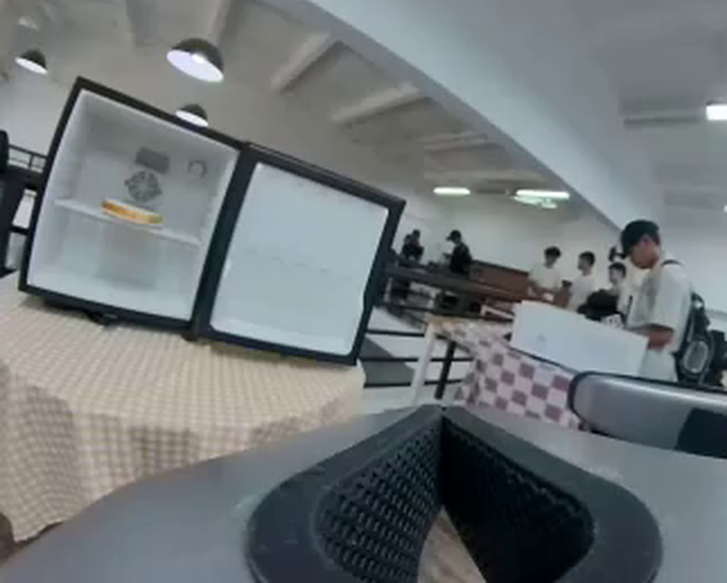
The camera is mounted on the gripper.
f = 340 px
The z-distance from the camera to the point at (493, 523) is 0.3 feet.
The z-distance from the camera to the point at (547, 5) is 6.3 feet.
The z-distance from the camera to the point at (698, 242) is 12.5 feet.
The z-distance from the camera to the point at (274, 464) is 0.3 feet.
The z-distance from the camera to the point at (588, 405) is 0.5 feet.
